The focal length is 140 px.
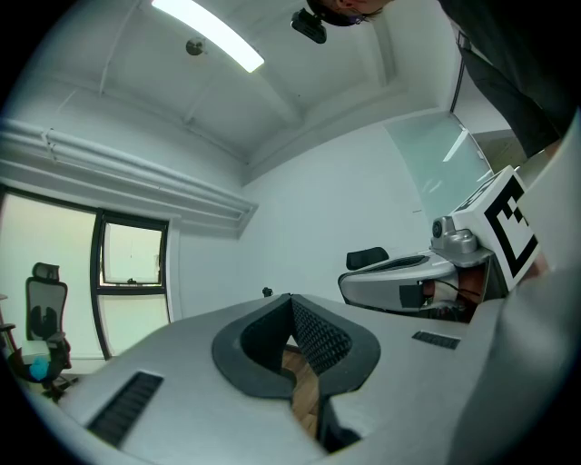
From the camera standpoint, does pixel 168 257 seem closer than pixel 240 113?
Yes

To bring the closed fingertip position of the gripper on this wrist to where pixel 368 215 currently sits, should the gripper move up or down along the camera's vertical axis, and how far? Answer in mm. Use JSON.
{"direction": "up", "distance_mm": 192}

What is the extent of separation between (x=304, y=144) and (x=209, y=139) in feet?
5.393

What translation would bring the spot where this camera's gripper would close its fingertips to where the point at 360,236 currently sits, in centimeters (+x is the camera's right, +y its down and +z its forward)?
(68.1, 1.5, 115.6)

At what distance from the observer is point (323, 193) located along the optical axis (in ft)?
5.094

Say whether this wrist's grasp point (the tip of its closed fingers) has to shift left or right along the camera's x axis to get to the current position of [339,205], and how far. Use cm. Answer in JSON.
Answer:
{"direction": "right", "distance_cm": 51.4}

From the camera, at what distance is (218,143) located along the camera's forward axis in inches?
81.54

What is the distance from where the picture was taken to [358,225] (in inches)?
50.92

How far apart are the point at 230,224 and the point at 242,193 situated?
2.068 feet

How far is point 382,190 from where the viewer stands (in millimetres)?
1196

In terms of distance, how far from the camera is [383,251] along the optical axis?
41.87 inches

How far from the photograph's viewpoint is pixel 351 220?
52.65 inches

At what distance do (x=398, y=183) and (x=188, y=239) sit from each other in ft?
8.394

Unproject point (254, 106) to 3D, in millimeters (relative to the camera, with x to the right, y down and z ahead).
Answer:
(-583, -1980, 1729)

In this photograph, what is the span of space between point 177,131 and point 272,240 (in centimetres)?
223.8

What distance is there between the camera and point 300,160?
182.0 cm

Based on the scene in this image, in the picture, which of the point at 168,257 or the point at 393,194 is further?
the point at 168,257

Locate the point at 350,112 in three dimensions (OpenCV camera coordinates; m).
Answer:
(0.870, -1.711, 1.537)

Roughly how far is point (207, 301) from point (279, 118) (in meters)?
3.142

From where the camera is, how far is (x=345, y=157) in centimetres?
145.3

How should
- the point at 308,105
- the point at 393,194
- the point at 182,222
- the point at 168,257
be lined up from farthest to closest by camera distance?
1. the point at 308,105
2. the point at 182,222
3. the point at 168,257
4. the point at 393,194

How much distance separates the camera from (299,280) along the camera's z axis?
1.560m

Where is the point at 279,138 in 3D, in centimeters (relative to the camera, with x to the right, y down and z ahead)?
(-21.7, -168.1, 225.0)

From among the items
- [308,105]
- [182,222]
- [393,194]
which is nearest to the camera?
[393,194]

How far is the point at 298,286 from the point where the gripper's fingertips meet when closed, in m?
1.570

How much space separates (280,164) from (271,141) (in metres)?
0.792

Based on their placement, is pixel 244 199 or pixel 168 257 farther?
pixel 244 199
